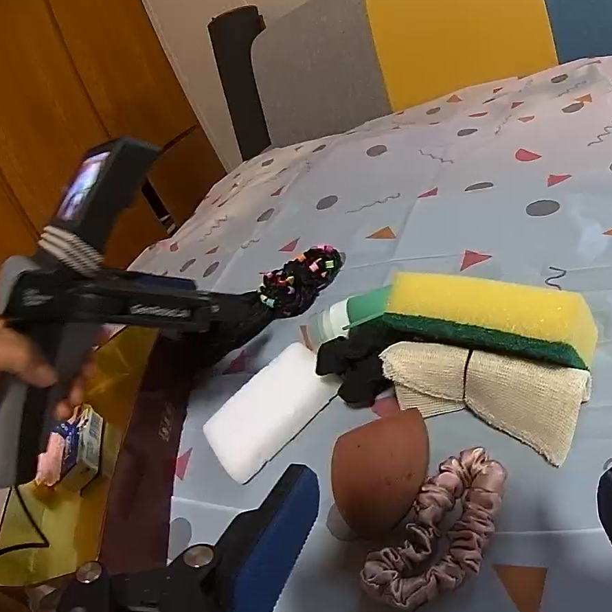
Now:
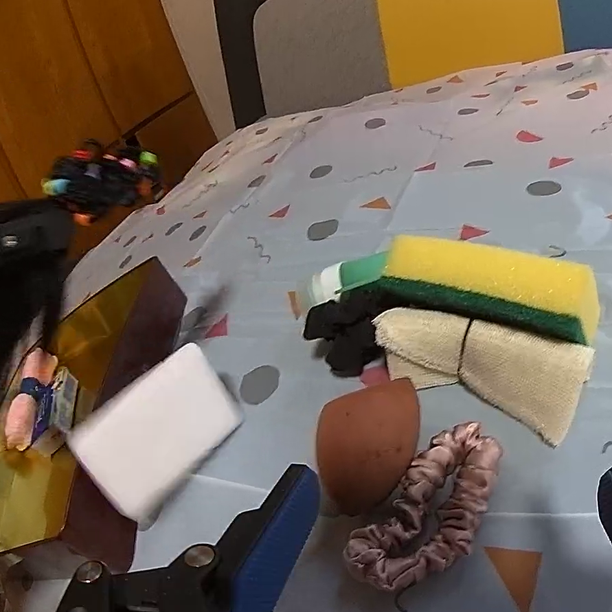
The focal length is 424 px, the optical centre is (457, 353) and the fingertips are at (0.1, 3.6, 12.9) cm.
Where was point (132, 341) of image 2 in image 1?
[153, 378]
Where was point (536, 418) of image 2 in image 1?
[539, 440]
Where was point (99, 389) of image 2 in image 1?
[125, 426]
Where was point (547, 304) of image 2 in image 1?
[540, 333]
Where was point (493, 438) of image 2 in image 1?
[497, 462]
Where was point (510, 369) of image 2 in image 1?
[510, 395]
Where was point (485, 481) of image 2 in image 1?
[491, 503]
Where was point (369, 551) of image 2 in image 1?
[383, 572]
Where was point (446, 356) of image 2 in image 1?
[450, 386]
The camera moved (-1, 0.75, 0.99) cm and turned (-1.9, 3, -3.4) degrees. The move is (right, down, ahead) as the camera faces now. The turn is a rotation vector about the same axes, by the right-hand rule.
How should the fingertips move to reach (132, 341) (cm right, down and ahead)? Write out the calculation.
In image 1: (153, 378)
Lens distortion: too large to triangulate
Estimated depth ≈ 24.2 cm
Right of the camera ≈ -23.7 cm
Down from the camera ≈ -1.0 cm
From the fingertips = (right, down, depth) − fingertips = (-23.7, -1.0, 24.2) − (0.1, 3.6, 12.9) = (-23.8, -4.6, 11.3) cm
Between the fingers? no
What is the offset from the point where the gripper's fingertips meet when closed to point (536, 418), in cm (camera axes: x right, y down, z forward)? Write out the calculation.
In image 1: (539, 440)
Lens distortion: small
Corrected for the turn = (539, 440) rotated by (1.9, -3, 3.4) degrees = (511, 429)
Disparity in x = 511 − 536 = -25 px
Pixels from centre = 511 − 457 = 54 px
Depth = (focal length × move right − pixels from centre × move ahead) / disparity = (424 × (-1) − 54 × 0.99) / (-25) = (-424 − 53.46) / (-25) = -477.46 / (-25) = 19.1 cm
Right of the camera ≈ 3.7 cm
Down from the camera ≈ 3.0 cm
From the fingertips = (right, down, depth) − fingertips = (3.7, 3.0, 19.1) − (0.1, 3.6, 12.9) = (3.6, -0.6, 6.2) cm
Between the fingers? no
